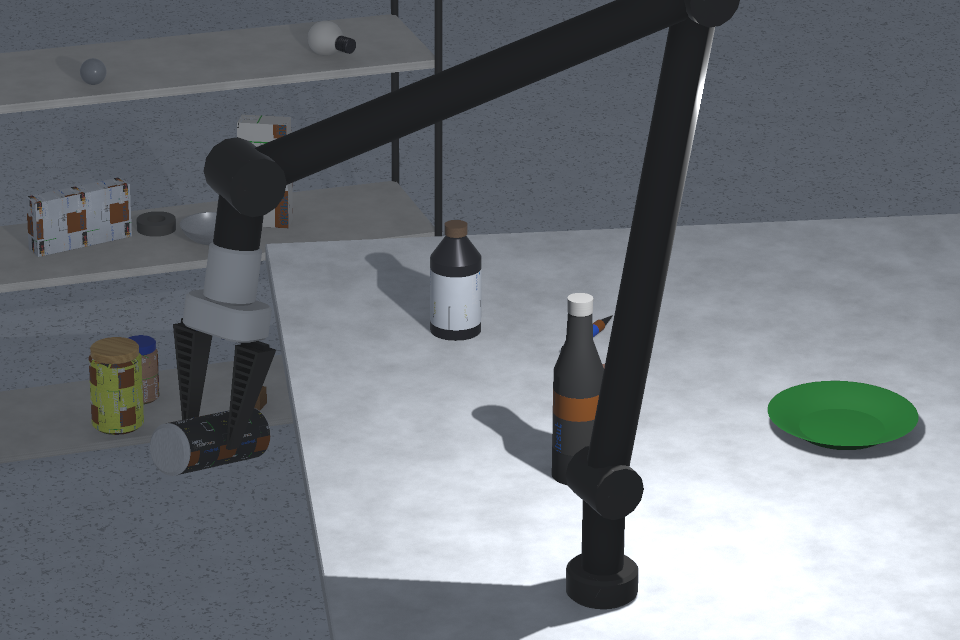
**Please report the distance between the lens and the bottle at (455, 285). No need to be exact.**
4.1 metres.

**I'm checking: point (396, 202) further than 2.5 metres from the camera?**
Yes.

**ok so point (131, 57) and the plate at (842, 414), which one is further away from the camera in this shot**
Point (131, 57).

